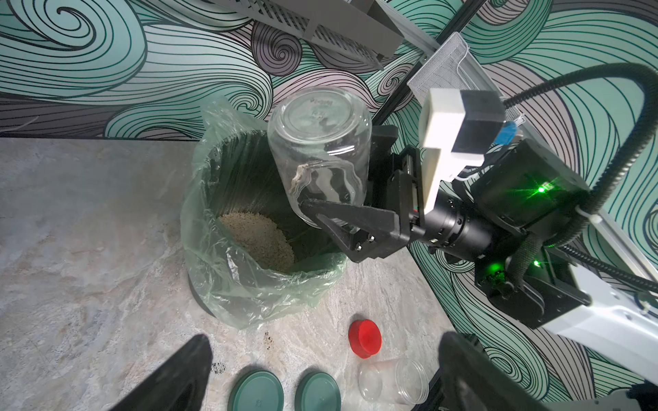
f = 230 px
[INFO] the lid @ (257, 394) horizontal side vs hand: left
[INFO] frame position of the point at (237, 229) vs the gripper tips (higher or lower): higher
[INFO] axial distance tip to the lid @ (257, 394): 13.9cm
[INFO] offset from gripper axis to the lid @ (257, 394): left 10.7cm, down 32.0cm
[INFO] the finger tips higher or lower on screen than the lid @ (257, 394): higher
